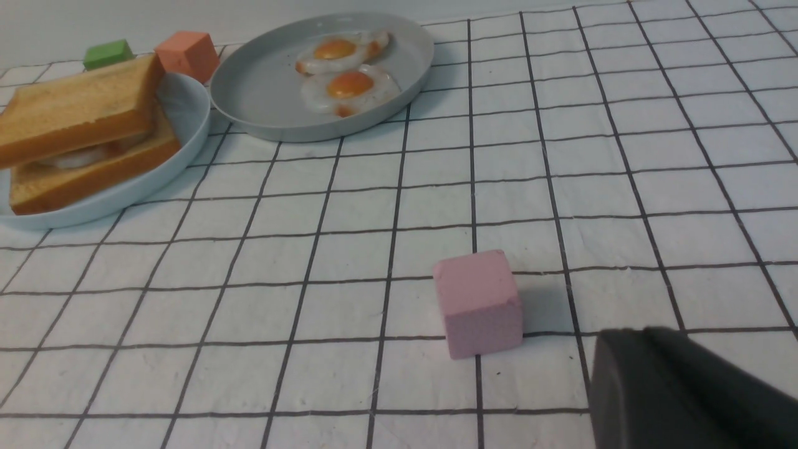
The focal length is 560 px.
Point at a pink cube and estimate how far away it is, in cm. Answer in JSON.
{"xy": [475, 282], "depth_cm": 25.8}
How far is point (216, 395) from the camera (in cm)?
27.7
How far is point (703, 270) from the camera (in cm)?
29.0
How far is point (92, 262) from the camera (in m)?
0.36
